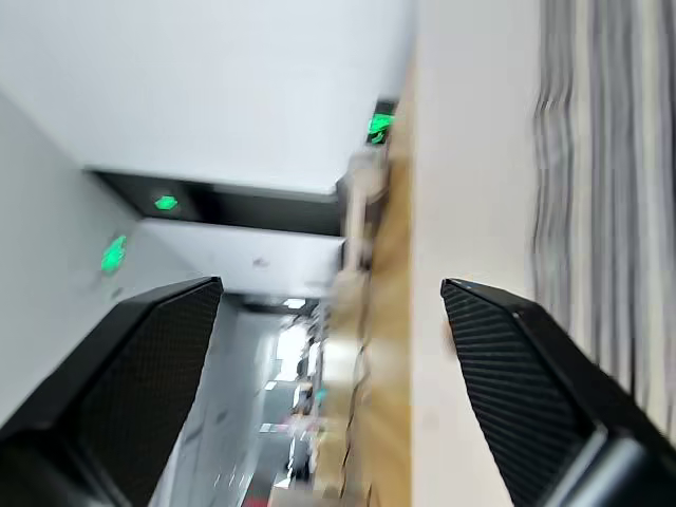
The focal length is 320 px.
Of the two, pixel (x=546, y=189) and pixel (x=585, y=207), which one is farther back?
Pixel (x=546, y=189)
What's the depth to pixel (x=470, y=304)? A rough figure will do.
~8 cm
Identify whichever of pixel (x=630, y=238) and pixel (x=160, y=304) lies farther from the camera.
Pixel (x=630, y=238)
camera to pixel (x=556, y=18) distance pls
A rough figure will do.
~19 cm
Pixel (x=562, y=91) — depth? A rough figure will do.
~18 cm
